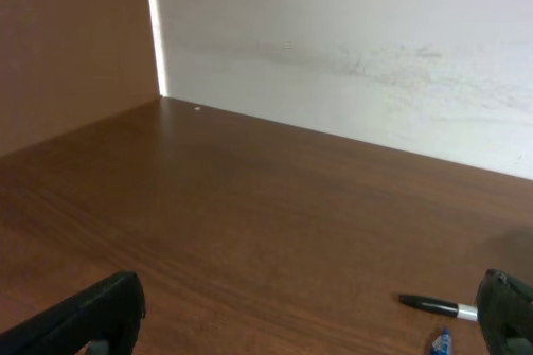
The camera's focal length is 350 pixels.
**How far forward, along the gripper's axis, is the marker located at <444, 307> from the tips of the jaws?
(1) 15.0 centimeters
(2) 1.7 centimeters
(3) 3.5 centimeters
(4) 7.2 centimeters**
1

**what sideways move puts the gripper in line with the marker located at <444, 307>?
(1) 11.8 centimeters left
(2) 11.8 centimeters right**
2

